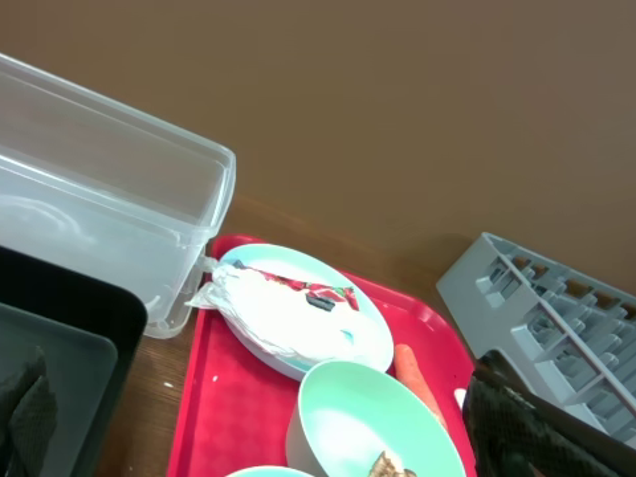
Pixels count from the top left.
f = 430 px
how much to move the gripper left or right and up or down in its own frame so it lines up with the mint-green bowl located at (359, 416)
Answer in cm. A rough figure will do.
You'd move 8 cm right and 19 cm down.
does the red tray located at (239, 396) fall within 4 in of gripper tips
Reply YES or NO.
NO
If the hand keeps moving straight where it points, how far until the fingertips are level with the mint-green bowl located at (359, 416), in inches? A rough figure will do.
About 7 in.
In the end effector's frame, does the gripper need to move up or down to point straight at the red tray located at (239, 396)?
It's down.
